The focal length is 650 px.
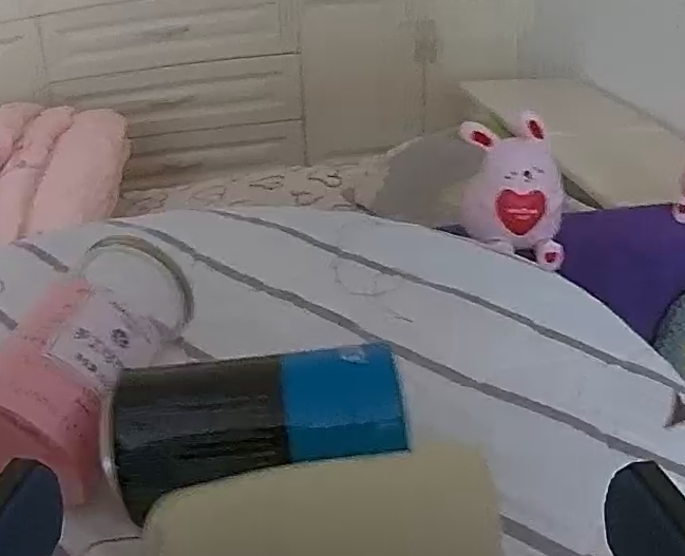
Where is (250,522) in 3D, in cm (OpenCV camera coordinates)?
(-2.6, 6.9, 17.4)

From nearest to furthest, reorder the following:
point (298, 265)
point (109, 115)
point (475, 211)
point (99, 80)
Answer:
point (298, 265), point (475, 211), point (109, 115), point (99, 80)

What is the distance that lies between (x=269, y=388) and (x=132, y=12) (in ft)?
6.049

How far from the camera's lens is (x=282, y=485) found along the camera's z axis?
185 mm

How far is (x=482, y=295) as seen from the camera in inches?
14.84

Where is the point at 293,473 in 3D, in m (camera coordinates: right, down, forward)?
(-0.015, 0.059, 0.191)

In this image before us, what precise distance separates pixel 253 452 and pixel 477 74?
2.025m

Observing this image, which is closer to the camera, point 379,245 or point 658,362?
point 658,362

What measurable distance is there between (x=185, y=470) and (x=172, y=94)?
186.1cm

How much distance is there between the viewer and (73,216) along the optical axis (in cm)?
107.3

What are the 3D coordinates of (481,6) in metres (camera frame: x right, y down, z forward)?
(0.450, -0.872, 1.940)

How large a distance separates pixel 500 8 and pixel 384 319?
1.893 metres

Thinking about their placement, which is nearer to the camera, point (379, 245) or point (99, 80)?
point (379, 245)

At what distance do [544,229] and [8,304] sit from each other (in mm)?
528

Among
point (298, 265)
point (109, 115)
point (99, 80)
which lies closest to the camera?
point (298, 265)

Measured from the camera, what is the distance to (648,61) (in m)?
1.439

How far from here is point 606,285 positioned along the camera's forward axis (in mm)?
716

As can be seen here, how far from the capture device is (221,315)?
0.372m

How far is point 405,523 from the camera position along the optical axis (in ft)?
0.533

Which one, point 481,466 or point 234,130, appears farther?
point 234,130

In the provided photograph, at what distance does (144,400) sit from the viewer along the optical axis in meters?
0.226

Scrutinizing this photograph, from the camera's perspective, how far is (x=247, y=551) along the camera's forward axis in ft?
0.549

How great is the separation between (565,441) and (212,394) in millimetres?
158
